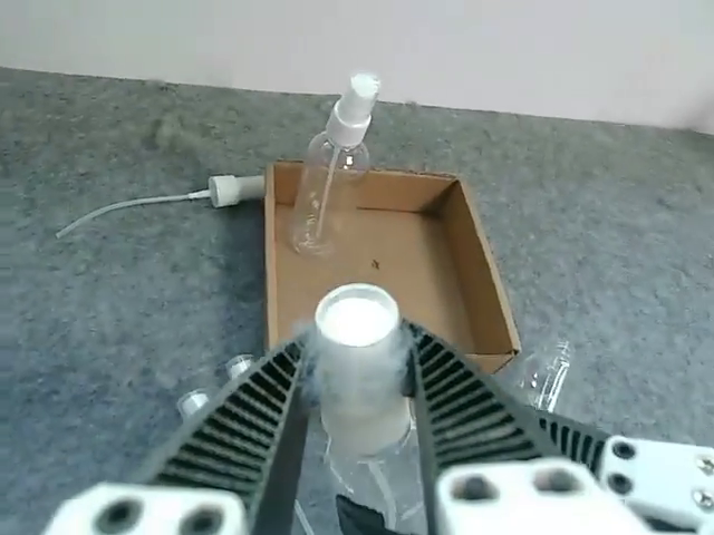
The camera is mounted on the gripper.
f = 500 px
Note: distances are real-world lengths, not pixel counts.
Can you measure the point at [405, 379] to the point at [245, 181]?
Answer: Approx. 36.8cm
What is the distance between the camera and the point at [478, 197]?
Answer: Approx. 54.2cm
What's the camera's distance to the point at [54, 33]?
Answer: Approx. 49.1cm
